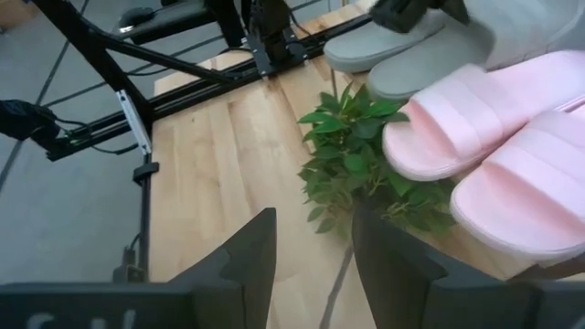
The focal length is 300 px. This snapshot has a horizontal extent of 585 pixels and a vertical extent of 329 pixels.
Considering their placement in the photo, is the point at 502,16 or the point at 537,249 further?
the point at 502,16

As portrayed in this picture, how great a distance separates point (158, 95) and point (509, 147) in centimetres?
76.8

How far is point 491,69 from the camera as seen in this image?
0.345 meters

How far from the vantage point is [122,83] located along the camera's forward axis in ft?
2.155

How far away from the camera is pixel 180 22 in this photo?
0.942 m

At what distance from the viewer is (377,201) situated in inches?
14.35

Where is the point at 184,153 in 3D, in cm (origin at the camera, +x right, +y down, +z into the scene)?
(-23.2, -2.8, 65.2)

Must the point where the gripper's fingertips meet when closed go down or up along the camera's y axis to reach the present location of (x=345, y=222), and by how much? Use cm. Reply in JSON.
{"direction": "down", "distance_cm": 5.9}

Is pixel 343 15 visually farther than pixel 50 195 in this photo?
No

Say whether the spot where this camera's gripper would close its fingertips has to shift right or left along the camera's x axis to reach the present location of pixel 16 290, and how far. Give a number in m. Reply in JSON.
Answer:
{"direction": "left", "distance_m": 0.042}

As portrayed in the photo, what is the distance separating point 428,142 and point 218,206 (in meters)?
0.375

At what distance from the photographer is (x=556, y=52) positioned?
334mm

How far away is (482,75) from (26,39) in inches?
214.02

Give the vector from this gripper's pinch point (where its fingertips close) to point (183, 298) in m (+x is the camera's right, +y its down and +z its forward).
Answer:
(-0.023, -0.003, -0.075)

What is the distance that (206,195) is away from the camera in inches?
22.41

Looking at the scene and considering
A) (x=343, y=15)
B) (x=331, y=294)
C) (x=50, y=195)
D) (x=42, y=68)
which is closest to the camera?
(x=331, y=294)

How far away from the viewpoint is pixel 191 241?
516 mm

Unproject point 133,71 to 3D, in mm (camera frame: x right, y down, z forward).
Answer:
(-369, -225, 696)

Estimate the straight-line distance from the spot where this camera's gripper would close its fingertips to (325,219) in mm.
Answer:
317

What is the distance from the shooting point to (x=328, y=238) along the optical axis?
17.95 inches

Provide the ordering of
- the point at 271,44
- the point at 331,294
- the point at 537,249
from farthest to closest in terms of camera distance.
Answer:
1. the point at 271,44
2. the point at 331,294
3. the point at 537,249

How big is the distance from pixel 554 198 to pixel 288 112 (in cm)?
48.8

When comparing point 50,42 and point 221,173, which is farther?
point 50,42

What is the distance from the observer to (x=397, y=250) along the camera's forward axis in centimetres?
7.1

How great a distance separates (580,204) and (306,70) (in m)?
0.587

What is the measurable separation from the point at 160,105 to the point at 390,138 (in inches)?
24.86

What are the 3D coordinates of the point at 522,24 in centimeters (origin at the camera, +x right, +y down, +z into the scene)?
(25.7, -15.7, 32.3)
